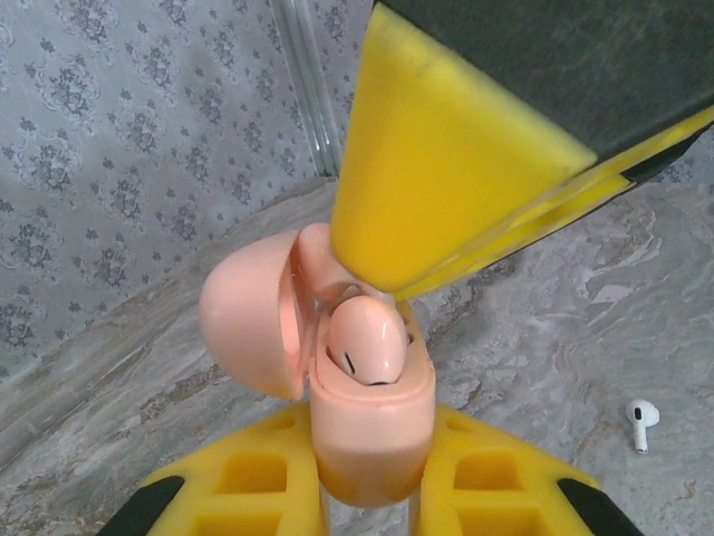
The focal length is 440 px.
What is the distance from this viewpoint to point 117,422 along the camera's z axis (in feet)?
1.15

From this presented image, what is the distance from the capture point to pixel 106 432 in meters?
0.34

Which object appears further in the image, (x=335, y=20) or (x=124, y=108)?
(x=335, y=20)

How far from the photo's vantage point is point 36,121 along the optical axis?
17.93 inches

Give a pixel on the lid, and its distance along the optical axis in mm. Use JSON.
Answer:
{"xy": [247, 324], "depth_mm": 66}

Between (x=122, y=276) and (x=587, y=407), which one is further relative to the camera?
(x=122, y=276)

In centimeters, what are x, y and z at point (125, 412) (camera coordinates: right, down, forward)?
(-19.6, 11.9, 35.9)

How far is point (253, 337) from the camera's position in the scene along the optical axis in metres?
0.07

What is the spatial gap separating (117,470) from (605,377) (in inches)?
13.58

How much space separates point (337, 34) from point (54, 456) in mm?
663

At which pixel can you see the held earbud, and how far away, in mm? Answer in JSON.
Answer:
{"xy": [366, 338], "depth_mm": 66}

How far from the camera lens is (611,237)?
426 mm

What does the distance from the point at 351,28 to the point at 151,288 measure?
489mm

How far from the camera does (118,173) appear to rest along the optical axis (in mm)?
532

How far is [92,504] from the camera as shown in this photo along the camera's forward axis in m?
0.29

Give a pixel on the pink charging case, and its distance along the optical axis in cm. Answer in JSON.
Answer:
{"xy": [374, 430], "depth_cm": 6.2}

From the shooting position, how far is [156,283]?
1.797ft

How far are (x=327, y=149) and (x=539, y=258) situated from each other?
505 millimetres

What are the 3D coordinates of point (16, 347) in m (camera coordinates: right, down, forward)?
(-0.371, 0.085, 0.463)

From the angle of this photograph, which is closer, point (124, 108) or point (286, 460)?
point (286, 460)
